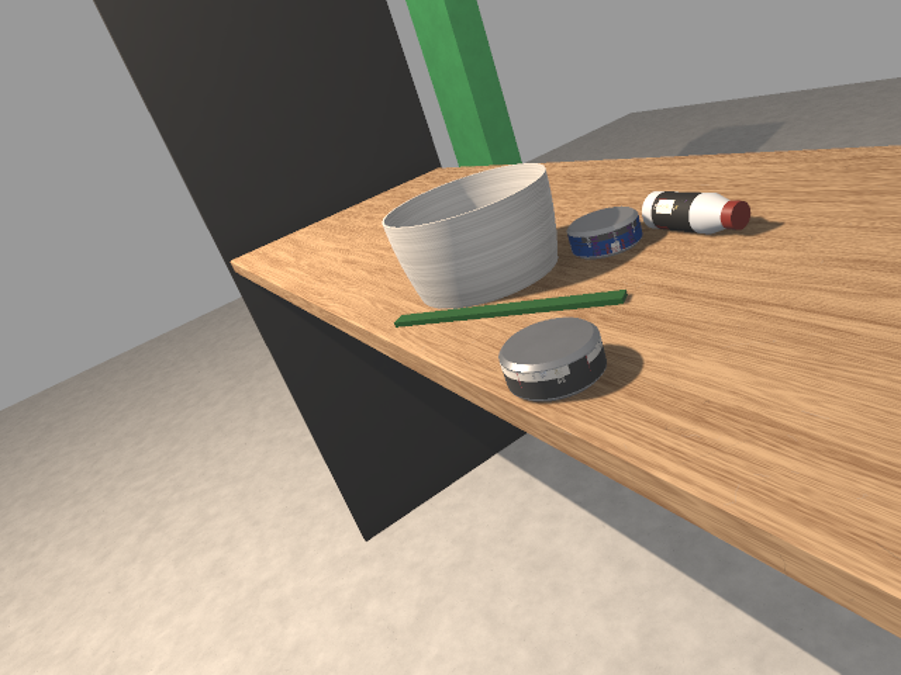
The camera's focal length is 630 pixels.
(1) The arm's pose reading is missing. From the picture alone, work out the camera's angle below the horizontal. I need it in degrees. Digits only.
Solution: 23
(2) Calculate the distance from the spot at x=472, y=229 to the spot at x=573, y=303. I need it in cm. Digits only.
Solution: 14
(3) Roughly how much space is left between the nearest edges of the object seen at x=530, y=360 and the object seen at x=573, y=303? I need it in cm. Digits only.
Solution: 8
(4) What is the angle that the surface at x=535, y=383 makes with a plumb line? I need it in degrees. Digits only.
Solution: 0
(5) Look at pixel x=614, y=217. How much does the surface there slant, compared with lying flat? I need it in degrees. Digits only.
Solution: 1
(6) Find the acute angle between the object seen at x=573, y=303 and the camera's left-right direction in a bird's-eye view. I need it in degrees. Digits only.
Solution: 26
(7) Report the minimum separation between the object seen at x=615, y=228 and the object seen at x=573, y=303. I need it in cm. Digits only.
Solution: 10
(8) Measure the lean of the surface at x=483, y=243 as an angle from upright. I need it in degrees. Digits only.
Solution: 5
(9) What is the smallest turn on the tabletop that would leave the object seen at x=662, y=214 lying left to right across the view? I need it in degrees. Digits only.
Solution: 61
